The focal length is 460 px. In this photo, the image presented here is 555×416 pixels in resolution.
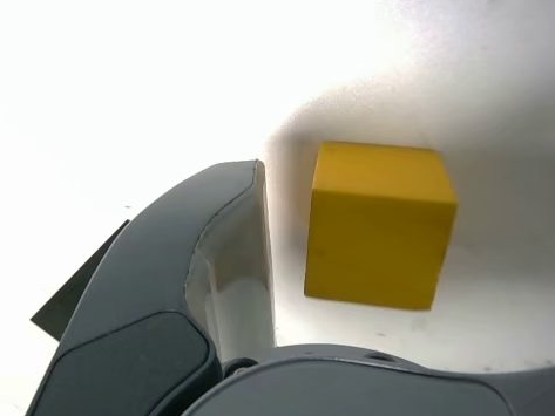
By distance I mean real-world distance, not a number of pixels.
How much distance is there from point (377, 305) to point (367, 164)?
4.5cm

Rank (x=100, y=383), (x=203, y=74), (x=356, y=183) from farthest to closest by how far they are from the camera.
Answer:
(x=203, y=74) > (x=356, y=183) > (x=100, y=383)

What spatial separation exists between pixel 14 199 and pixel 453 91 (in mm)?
186

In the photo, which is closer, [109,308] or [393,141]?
[109,308]

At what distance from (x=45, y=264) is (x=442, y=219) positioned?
0.600 ft

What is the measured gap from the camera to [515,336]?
0.195 metres

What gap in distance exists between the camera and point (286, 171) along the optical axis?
0.174 m

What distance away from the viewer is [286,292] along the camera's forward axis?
7.95 inches

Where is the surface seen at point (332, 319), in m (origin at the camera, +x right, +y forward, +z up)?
(0.025, 0.206, -0.050)

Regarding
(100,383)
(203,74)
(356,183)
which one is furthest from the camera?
(203,74)

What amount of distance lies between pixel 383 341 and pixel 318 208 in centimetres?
10.2

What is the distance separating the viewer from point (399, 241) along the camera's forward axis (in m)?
0.135

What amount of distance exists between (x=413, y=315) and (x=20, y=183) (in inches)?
7.09

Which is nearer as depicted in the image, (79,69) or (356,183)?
(356,183)

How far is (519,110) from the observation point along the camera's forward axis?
15.1 cm

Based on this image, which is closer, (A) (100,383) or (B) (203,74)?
(A) (100,383)

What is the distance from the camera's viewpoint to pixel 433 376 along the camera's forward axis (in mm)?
58

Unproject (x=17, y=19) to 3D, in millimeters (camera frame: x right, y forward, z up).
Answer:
(-94, 160, 68)

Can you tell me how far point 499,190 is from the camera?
165 millimetres

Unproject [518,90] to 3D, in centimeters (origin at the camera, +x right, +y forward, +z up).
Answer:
(7.6, 14.8, 3.7)

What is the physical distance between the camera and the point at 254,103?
6.41 inches

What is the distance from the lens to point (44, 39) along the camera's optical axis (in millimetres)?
162
